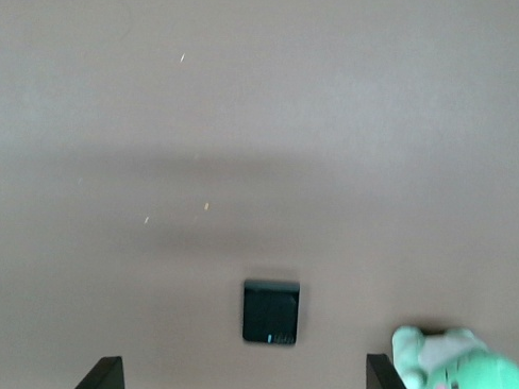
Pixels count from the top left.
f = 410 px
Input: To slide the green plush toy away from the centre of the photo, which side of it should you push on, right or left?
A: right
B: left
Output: B
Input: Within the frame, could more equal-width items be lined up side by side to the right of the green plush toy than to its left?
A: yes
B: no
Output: B
